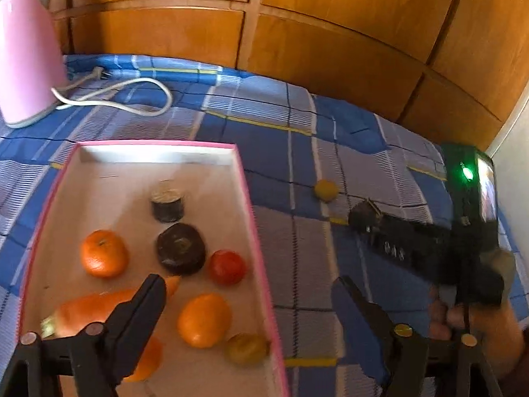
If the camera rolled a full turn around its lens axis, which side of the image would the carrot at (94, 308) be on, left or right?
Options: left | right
left

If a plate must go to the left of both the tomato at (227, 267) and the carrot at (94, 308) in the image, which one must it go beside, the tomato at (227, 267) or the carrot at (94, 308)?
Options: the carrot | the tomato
the carrot

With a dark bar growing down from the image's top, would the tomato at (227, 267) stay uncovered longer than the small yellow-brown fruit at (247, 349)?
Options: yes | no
no

